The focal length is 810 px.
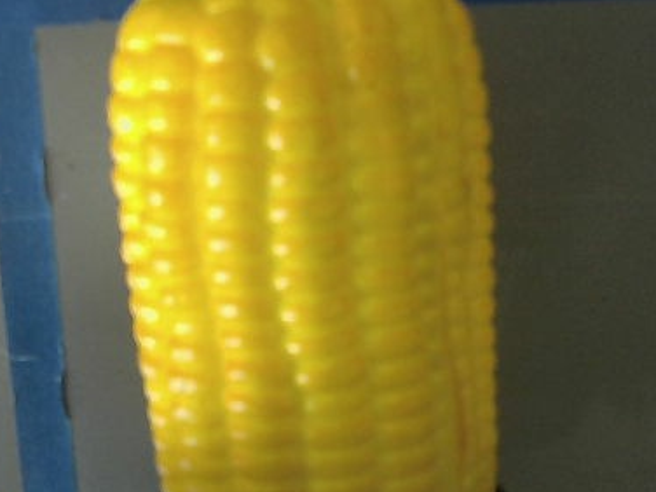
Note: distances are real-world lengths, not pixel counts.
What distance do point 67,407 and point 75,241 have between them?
3.1cm

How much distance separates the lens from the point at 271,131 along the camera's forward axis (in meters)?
0.09

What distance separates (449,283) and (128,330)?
0.07 m

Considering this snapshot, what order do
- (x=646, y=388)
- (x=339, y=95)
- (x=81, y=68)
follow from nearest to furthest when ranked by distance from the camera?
1. (x=339, y=95)
2. (x=81, y=68)
3. (x=646, y=388)

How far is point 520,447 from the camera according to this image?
0.15m

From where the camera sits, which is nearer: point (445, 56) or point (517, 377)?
point (445, 56)

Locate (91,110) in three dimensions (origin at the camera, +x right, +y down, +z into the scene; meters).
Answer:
(-0.040, -0.023, 0.133)

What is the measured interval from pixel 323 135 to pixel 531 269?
6.7 centimetres

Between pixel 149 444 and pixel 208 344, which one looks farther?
pixel 149 444

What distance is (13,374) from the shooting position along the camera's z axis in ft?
0.47

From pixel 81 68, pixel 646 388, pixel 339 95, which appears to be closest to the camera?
pixel 339 95

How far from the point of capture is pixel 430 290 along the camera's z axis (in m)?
0.10

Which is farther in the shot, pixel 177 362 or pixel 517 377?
pixel 517 377

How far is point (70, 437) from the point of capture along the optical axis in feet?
0.48

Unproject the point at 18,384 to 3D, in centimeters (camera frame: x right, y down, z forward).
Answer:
(-5.6, 2.5, 14.3)

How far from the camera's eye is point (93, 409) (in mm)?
145

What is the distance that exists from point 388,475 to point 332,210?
0.113ft

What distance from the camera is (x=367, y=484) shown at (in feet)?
0.34

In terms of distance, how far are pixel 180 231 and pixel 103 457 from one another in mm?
70

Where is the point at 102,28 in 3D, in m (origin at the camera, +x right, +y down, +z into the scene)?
(-0.037, -0.036, 0.130)

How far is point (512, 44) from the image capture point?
0.14 meters

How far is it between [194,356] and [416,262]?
0.03 meters

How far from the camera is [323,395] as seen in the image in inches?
3.88
